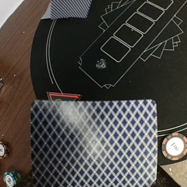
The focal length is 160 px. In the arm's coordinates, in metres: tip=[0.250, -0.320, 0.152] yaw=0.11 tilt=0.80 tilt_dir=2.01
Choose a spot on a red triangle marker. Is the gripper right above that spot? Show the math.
Red triangle marker: pixel (64, 96)
Spot straight below the gripper: (97, 166)
Gap right in the picture ~ -0.105 m
Gap up in the picture ~ 0.088 m
Picture right, in the arm's axes = (cos(yaw), sin(yaw)) = (cos(0.11), sin(0.11)) = (0.994, 0.110)
Picture up, in the arm's axes = (-sin(yaw), cos(yaw)) = (-0.110, 0.994)
Move = gap right * picture right + gap up * picture up = -0.105 * (0.994, 0.110) + 0.088 * (-0.110, 0.994) = (-0.114, 0.076) m
Target = tip + move = (0.250, -0.320) + (-0.114, 0.076) = (0.136, -0.244) m
Length of the move = sqrt((-0.114)**2 + 0.076**2) = 0.137 m
Lined up (within 0.02 m)? 0.137 >= 0.02, so no
